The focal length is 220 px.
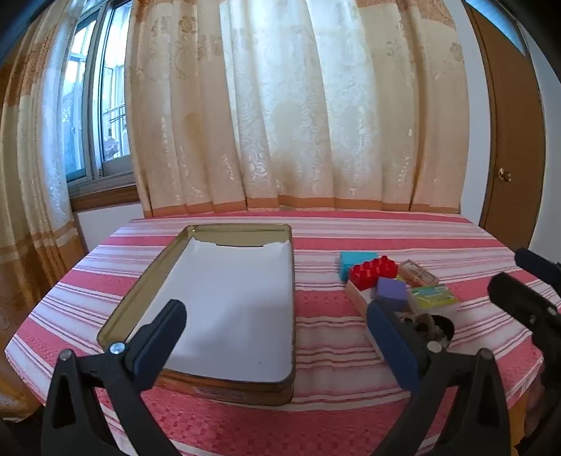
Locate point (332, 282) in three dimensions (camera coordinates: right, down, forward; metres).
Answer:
(0.080, 0.082, 0.316)

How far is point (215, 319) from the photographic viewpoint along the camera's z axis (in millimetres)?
242

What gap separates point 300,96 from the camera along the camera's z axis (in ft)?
1.538

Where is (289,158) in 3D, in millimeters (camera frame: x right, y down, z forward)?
(23, -185, 559)

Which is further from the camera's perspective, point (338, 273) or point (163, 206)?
point (163, 206)

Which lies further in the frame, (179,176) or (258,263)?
(179,176)

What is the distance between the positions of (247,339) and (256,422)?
97 mm

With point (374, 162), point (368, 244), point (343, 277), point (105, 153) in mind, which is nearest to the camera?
point (343, 277)

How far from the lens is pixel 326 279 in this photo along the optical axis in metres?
0.322

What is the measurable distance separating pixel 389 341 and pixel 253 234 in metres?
0.331

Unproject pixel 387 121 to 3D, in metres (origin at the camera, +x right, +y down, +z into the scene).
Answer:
(0.300, -0.303, 0.506)

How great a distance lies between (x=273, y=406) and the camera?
14.5cm

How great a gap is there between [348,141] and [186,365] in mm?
587

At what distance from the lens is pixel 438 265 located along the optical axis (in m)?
0.340

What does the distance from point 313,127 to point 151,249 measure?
47.6cm

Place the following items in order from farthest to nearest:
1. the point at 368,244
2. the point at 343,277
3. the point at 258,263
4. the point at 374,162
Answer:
the point at 374,162, the point at 368,244, the point at 258,263, the point at 343,277

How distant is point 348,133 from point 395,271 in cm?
40.6

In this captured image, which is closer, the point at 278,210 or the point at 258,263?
the point at 258,263

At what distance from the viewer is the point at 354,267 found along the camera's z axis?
0.890 ft

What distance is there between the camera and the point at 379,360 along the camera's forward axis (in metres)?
0.183

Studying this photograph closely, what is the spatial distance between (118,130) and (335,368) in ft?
6.370

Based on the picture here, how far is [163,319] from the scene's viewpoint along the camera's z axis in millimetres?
78

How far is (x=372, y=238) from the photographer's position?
451mm
